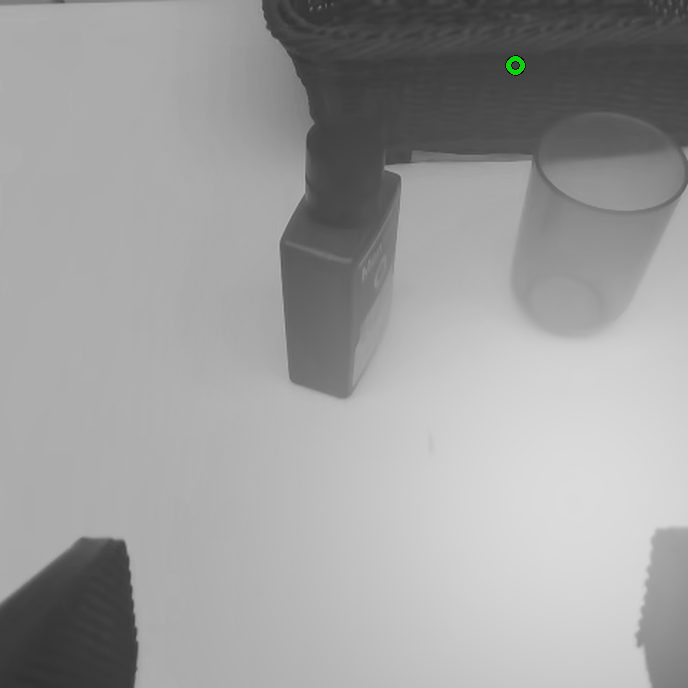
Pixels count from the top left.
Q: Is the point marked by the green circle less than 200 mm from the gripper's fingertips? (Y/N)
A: N
